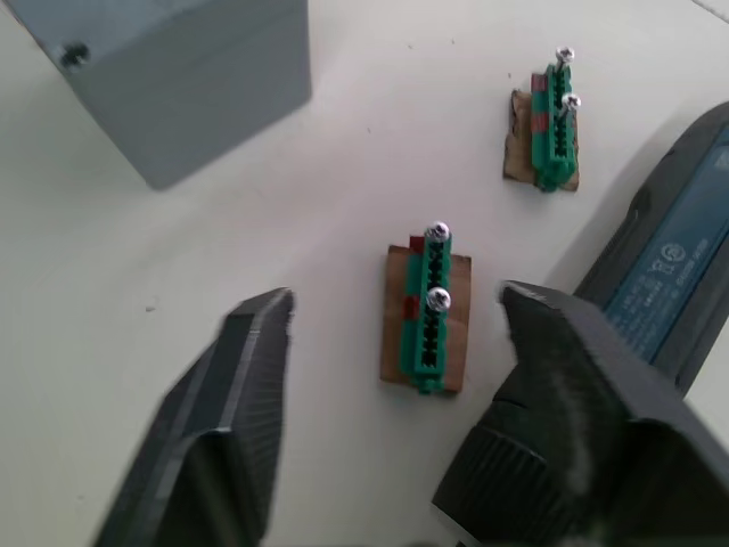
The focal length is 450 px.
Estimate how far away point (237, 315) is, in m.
0.081
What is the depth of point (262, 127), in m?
0.165
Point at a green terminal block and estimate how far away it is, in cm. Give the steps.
Pixel: (426, 304)
Endpoints: (420, 392), (432, 225)
Span in the image = √((432 − 420)² + (392 − 225)²) = 167 px
Physical span ≈ 4.9 cm
Depth = focal length × physical span / span in the image = 450 × 4.9 / 167 = 13.2 cm
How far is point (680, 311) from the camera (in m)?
0.110
